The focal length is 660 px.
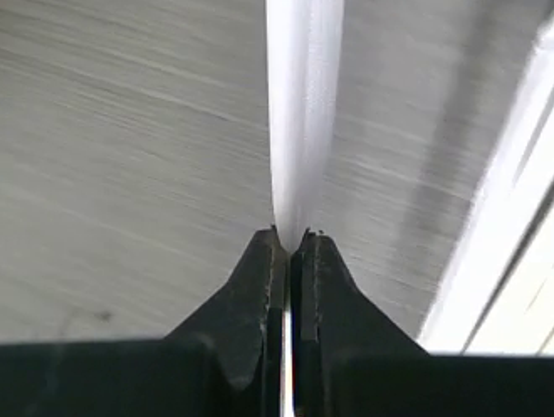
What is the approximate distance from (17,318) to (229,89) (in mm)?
242

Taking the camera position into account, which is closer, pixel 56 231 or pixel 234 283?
pixel 234 283

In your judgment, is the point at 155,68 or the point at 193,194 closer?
the point at 155,68

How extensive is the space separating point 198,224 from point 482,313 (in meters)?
0.138

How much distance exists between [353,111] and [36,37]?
0.501 ft

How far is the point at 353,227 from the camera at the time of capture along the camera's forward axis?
287 mm

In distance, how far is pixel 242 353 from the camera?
0.263 feet

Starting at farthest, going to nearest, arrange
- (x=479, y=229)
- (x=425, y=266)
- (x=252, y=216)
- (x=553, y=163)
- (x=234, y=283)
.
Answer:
(x=252, y=216) > (x=425, y=266) > (x=479, y=229) > (x=553, y=163) > (x=234, y=283)

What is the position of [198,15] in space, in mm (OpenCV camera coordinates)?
(-31, -77, 262)

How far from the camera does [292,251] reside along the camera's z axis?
0.128m

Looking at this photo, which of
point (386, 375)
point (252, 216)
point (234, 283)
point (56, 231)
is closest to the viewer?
point (386, 375)

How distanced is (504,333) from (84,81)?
0.218 metres

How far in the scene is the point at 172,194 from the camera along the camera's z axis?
320 mm

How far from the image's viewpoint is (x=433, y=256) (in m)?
0.279

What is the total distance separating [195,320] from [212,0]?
7.43 inches

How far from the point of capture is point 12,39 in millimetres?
308

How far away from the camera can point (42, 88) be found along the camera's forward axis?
1.039 ft

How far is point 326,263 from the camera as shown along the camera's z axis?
0.120m

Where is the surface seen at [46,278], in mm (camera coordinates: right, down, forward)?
(-135, 40, 396)

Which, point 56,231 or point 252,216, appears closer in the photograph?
point 252,216

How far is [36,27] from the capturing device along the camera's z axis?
11.74 inches

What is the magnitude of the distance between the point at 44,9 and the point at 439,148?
0.598 feet

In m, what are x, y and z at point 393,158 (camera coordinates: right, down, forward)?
(0.047, -0.020, 0.261)
